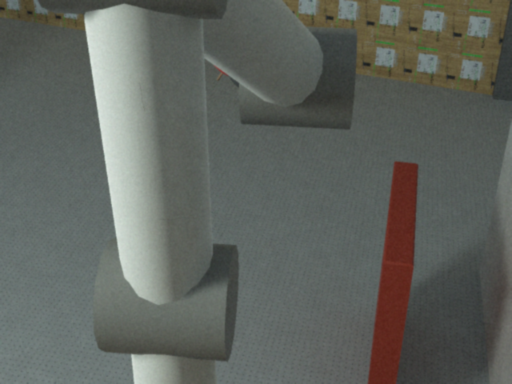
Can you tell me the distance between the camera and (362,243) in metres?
2.323

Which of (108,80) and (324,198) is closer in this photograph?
(108,80)

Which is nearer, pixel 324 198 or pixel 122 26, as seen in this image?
pixel 122 26

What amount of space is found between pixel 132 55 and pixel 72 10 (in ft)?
0.120

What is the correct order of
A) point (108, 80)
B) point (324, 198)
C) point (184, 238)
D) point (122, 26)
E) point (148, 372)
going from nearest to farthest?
point (122, 26)
point (108, 80)
point (184, 238)
point (148, 372)
point (324, 198)

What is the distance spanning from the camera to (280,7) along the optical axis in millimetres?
447

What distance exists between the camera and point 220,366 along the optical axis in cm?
182.8

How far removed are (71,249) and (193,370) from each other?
186.2 centimetres

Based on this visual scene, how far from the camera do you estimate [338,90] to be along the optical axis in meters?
0.528

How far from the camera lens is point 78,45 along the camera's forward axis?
4.008 metres

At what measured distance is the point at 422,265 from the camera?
2223 mm

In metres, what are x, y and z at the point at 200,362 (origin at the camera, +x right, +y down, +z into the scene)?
(-0.039, 0.119, 0.497)

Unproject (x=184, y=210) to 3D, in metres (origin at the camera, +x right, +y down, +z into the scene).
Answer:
(-0.042, 0.011, 0.419)

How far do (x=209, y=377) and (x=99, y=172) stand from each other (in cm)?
228.7

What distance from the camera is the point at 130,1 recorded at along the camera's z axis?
0.336 meters

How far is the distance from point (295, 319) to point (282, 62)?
158.9 centimetres

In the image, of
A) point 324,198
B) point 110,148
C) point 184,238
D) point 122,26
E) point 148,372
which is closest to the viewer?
point 122,26

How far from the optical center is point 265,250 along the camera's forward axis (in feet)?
7.495

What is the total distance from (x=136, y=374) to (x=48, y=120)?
109.48 inches

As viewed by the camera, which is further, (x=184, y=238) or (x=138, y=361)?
(x=138, y=361)

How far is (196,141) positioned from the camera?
0.401 meters

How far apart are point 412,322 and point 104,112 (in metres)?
1.731

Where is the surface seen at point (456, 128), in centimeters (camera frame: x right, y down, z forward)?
(87.6, -27.8, 310.5)
